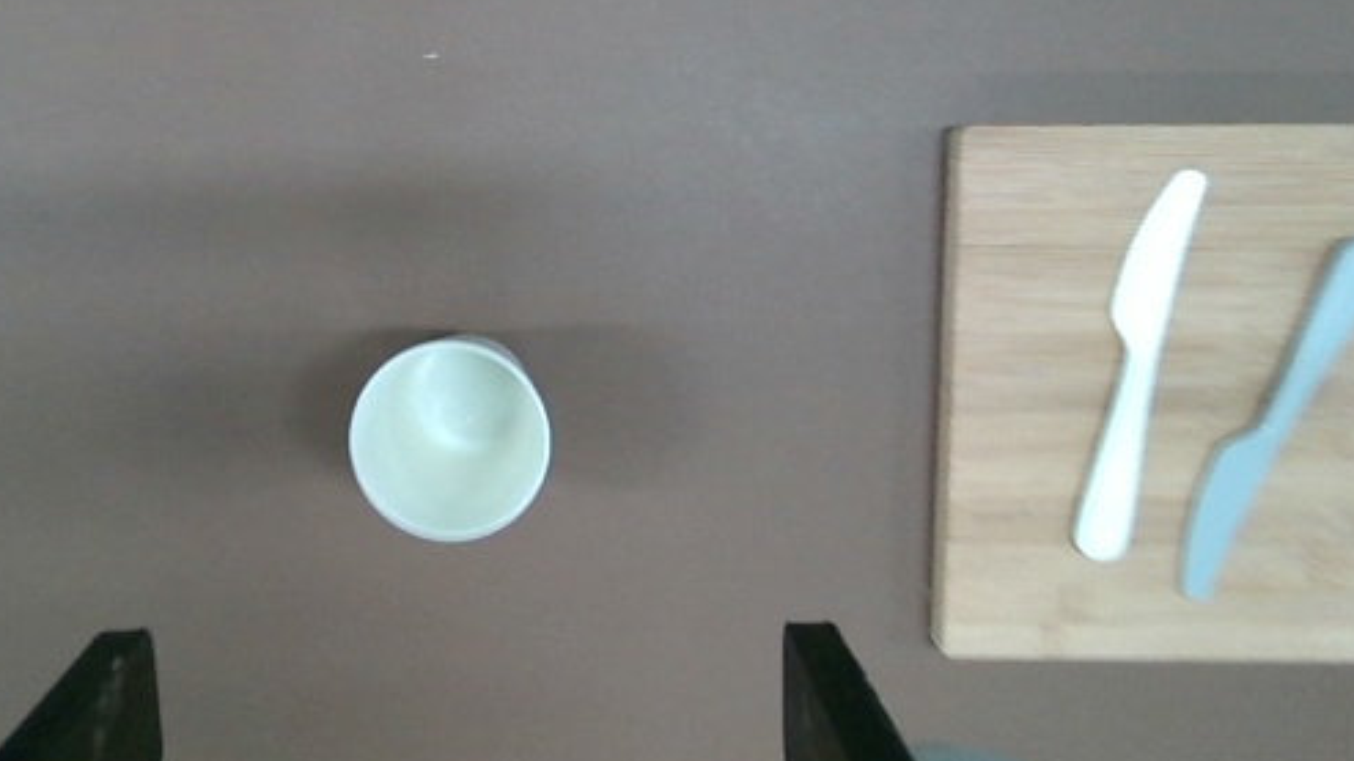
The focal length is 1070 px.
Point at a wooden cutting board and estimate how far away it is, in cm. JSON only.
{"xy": [1047, 204], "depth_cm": 45.5}
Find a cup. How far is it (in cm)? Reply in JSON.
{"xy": [451, 429], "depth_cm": 47.1}
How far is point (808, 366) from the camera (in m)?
0.48
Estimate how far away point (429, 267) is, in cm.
47.9
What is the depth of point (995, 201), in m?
0.46
